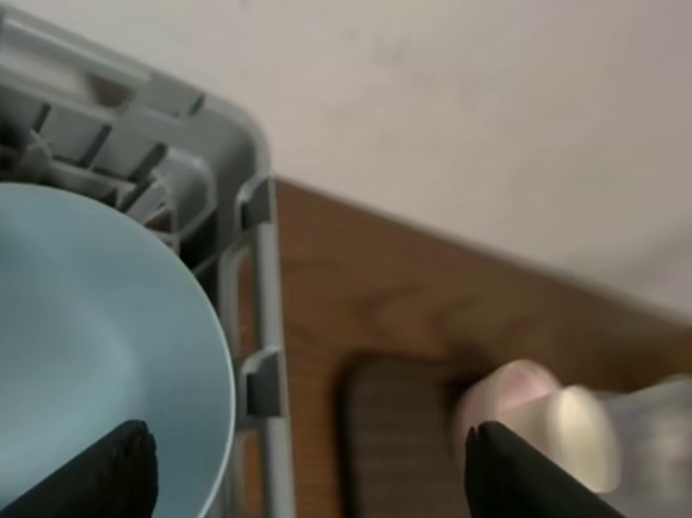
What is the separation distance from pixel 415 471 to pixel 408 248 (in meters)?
0.202

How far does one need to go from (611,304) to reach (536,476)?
798 millimetres

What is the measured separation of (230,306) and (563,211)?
0.408 m

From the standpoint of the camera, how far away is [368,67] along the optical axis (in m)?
0.348

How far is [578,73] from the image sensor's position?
0.387 metres

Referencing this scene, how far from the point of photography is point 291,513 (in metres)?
0.218

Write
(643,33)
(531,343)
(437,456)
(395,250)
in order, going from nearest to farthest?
(643,33)
(437,456)
(395,250)
(531,343)

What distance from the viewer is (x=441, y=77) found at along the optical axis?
0.367 metres

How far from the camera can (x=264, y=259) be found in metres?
0.266

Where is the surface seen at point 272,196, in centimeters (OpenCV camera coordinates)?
(-3.8, -3.2, 28.3)

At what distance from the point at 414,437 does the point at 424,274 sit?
0.160 metres

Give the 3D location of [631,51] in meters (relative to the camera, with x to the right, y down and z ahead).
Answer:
(0.187, -0.137, 0.375)

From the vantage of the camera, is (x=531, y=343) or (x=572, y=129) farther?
(x=531, y=343)

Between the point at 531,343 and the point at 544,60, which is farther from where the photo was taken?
the point at 531,343

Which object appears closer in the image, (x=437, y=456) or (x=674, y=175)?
(x=437, y=456)

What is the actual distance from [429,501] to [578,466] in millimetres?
110

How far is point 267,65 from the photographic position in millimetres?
332

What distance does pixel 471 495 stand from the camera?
0.296 feet

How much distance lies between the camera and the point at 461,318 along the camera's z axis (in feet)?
1.752

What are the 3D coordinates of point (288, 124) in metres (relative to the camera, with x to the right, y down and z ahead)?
(-0.041, -0.094, 0.384)

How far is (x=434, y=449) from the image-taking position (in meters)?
0.429

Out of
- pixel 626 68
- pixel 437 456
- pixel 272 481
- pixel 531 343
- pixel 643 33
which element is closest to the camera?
pixel 272 481

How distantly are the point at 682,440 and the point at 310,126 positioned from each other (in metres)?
0.614
